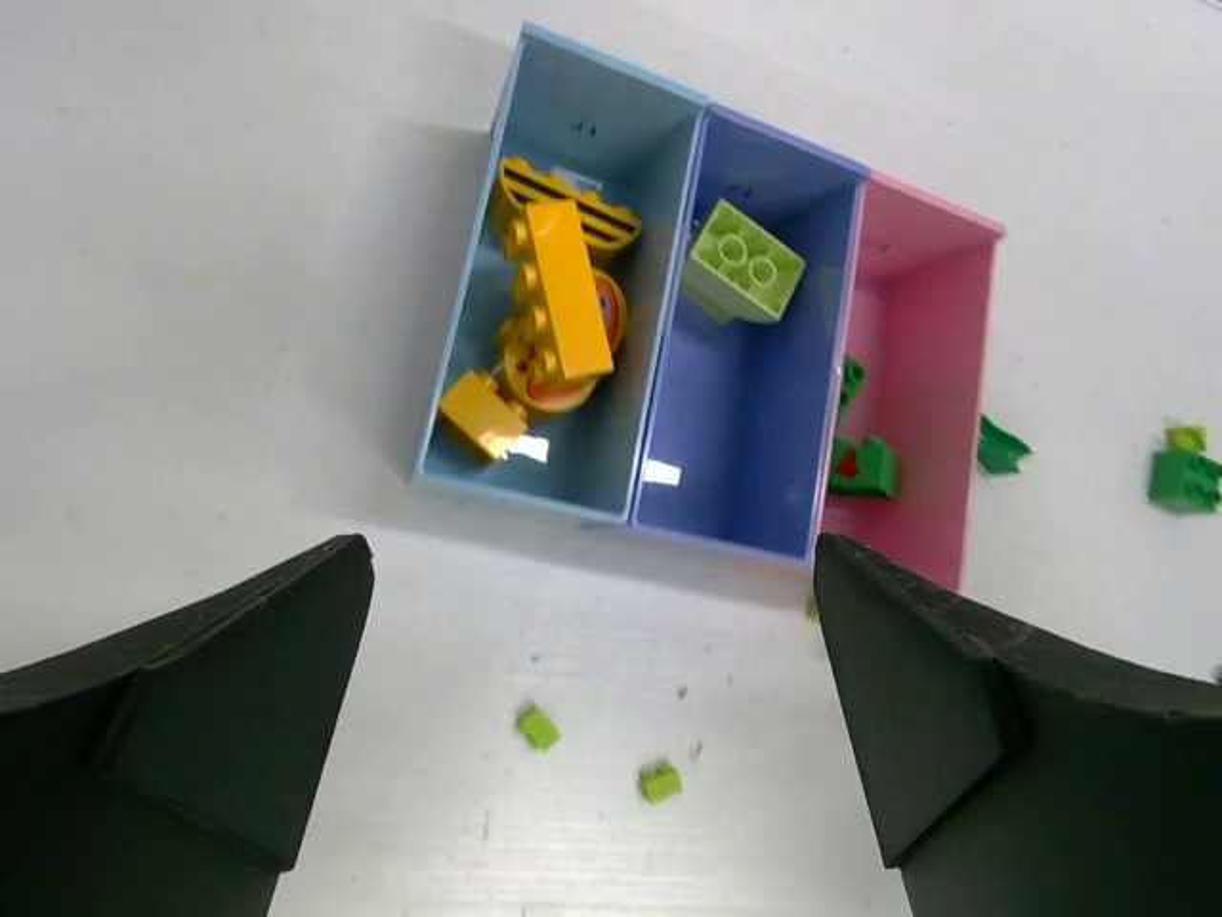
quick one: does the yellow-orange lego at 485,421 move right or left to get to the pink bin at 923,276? right
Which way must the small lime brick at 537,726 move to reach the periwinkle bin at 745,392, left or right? right
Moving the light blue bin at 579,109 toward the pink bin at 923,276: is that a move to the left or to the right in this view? right
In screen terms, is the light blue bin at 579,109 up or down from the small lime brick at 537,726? up
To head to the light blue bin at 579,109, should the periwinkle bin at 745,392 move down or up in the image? up
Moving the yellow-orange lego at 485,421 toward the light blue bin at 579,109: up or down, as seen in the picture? up
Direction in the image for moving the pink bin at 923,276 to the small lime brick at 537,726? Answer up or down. down
